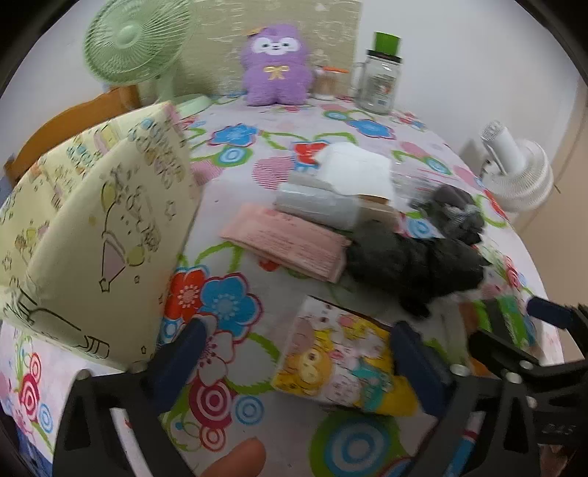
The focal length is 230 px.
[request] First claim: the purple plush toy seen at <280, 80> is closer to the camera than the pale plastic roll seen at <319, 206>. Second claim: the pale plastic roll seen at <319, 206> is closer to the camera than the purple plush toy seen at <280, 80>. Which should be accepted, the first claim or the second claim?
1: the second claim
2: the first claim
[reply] 1: the second claim
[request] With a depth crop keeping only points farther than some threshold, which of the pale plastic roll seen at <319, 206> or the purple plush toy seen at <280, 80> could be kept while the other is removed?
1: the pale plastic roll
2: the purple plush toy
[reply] 2: the purple plush toy
